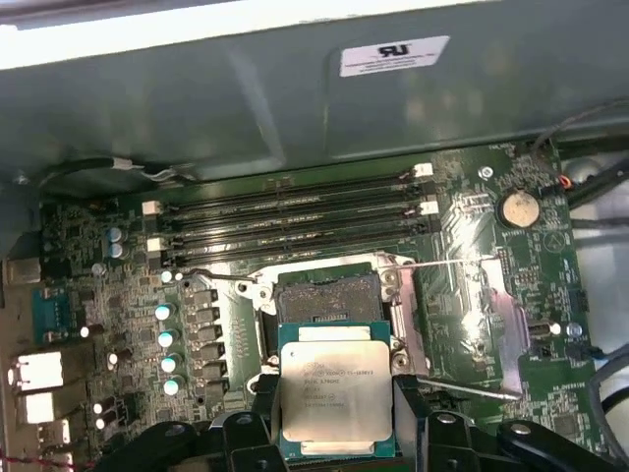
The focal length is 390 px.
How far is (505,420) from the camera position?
21.5cm

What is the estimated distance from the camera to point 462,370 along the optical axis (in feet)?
0.71

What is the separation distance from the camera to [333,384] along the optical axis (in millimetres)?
152

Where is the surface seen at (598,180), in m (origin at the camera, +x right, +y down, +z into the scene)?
(0.169, -0.035, 0.228)

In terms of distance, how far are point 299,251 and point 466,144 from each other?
0.370ft

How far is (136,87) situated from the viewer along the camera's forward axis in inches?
4.45

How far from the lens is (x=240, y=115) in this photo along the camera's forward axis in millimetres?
144

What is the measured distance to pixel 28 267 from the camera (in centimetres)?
20.0

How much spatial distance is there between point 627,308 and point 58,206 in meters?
0.34

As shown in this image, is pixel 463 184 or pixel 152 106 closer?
pixel 152 106

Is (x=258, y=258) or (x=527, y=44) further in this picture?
(x=258, y=258)

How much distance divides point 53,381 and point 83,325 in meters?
0.04

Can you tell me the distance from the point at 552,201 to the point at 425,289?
0.293 ft

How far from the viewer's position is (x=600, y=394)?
22.6 cm

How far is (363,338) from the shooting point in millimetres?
158

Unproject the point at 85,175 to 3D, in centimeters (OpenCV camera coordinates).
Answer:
(-10.9, -3.1, 18.6)

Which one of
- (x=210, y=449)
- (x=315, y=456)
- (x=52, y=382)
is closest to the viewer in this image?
(x=210, y=449)
